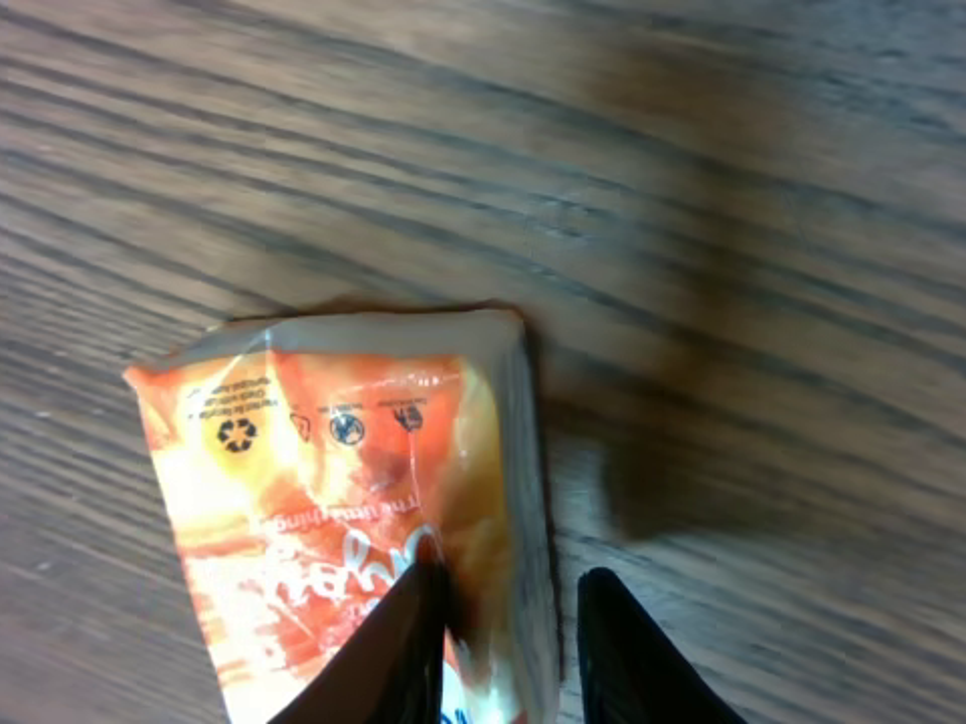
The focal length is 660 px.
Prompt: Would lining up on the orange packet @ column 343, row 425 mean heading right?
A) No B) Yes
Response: A

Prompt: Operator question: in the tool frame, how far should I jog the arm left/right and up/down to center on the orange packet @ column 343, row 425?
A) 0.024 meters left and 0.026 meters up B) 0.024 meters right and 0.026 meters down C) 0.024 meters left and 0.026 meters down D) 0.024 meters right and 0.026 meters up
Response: A

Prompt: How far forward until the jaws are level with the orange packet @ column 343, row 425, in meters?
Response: 0.006 meters

